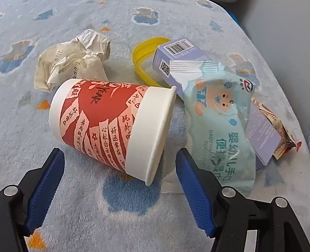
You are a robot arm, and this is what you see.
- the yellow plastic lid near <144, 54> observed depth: 211mm.
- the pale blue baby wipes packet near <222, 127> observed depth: 130mm.
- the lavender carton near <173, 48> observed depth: 181mm.
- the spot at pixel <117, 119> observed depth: 111mm.
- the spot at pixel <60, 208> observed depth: 125mm.
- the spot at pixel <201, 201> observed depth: 84mm.
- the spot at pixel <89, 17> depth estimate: 295mm.
